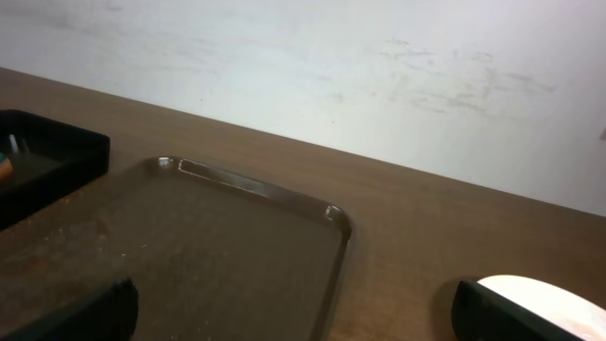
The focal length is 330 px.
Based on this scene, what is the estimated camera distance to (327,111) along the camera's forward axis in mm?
620

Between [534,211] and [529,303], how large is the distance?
28.3cm

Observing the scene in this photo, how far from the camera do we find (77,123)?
21.77 inches

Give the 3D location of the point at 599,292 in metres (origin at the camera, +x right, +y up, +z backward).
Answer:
(0.356, -0.147, -0.405)

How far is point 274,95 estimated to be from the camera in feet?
2.063

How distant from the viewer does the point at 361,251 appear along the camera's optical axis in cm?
39.1

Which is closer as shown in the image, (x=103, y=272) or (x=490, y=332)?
(x=490, y=332)

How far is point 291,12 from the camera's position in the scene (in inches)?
22.11

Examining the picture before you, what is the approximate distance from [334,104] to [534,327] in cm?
56.5

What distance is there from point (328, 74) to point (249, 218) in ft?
1.032

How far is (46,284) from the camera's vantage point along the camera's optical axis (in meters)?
0.275

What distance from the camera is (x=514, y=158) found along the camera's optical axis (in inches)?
22.84

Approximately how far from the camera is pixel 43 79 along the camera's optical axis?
71.7 cm

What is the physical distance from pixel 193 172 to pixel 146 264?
18.5cm

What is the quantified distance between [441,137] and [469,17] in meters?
0.192

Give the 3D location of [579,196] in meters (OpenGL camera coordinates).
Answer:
(0.480, -0.045, -0.583)

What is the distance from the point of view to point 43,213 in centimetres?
34.4

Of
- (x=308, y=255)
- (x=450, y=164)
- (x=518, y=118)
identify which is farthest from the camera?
(x=450, y=164)

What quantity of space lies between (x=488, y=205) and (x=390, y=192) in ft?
0.558

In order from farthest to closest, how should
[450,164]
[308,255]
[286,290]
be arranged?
[450,164] → [308,255] → [286,290]

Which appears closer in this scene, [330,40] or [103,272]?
[103,272]

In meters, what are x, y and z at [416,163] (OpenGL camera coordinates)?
(0.211, 0.012, -0.625)

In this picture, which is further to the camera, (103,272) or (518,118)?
(518,118)
